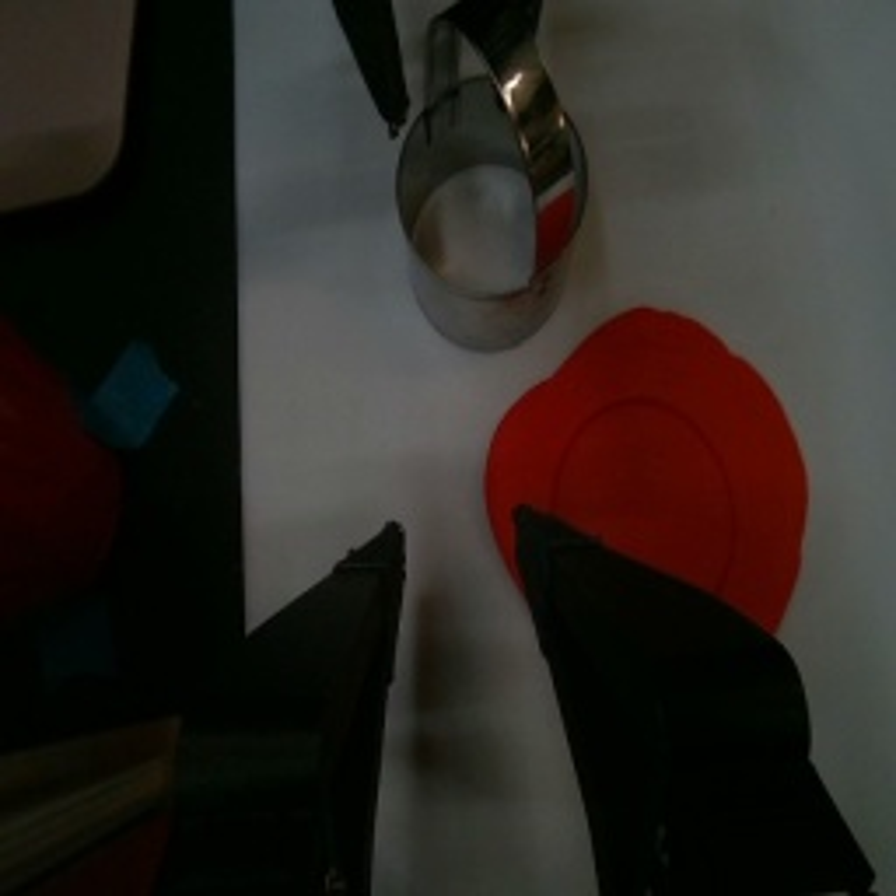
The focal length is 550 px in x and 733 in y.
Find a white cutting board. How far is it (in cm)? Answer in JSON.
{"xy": [351, 386], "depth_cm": 18.6}
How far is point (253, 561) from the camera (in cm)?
17.8
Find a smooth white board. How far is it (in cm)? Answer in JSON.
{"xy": [351, 421], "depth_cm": 18.4}
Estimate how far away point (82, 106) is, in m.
0.211
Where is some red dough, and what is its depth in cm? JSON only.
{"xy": [649, 474], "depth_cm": 16.9}
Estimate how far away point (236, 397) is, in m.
0.188
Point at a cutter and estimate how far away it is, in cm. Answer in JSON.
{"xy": [491, 218], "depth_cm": 19.2}
